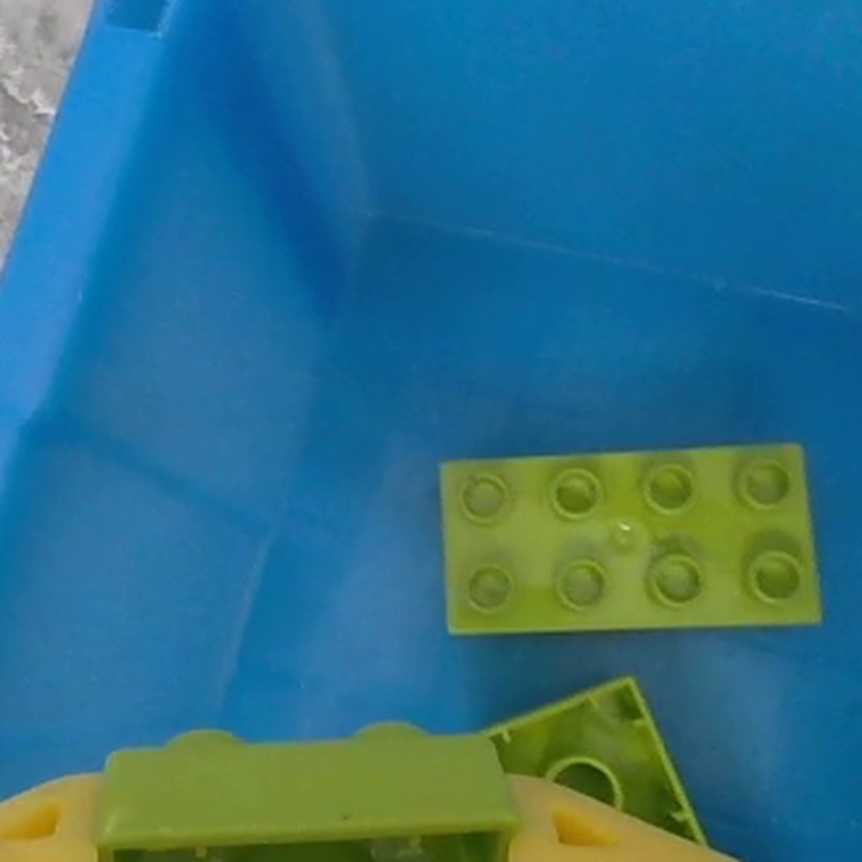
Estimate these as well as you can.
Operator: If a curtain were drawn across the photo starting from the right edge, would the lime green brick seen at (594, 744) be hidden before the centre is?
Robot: yes
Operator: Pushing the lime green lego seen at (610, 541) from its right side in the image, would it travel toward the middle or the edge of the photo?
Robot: the middle
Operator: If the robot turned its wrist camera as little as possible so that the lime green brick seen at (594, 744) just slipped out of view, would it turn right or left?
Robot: left
